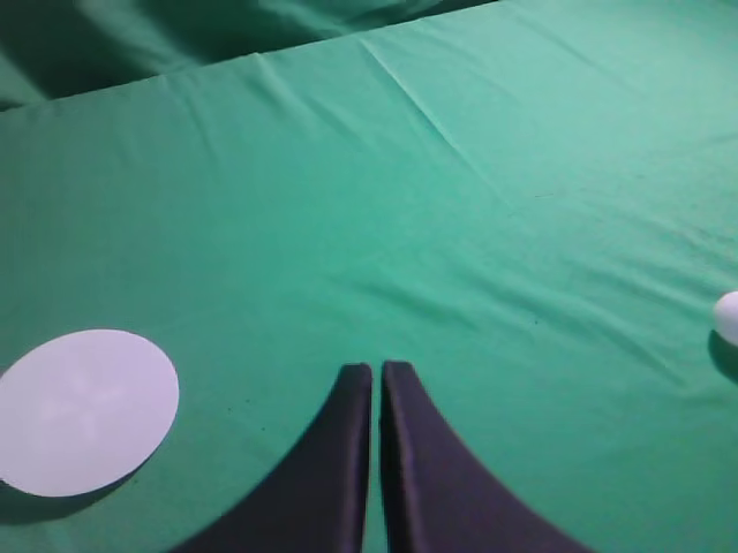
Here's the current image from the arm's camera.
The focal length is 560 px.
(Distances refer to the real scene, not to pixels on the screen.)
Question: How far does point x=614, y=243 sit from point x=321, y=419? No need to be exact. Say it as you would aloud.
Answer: three hundred sixty-three millimetres

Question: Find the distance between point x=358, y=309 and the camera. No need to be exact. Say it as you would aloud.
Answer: three hundred sixty-six millimetres

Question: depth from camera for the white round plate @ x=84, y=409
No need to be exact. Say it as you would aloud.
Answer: three hundred fifteen millimetres

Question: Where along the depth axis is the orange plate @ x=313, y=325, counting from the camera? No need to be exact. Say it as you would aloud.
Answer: no orange plate in view

